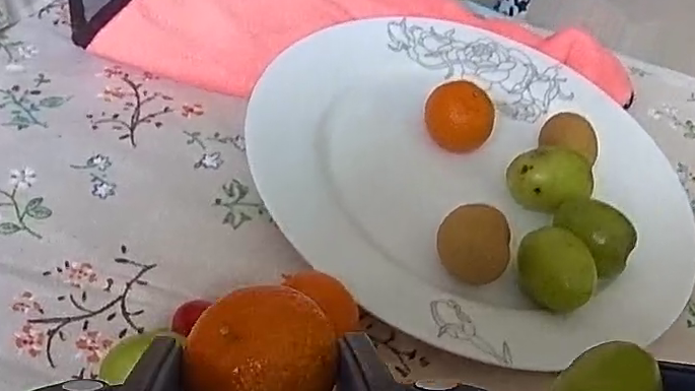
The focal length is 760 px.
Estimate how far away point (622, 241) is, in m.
0.273
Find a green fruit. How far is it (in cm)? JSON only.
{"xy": [555, 264], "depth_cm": 25.9}
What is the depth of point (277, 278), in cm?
26.9
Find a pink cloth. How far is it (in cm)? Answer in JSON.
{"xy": [233, 2], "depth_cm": 36.9}
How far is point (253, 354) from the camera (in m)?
0.138
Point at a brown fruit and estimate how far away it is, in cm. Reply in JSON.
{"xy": [476, 237], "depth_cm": 26.3}
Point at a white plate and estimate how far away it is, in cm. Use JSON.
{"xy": [352, 177], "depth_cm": 30.7}
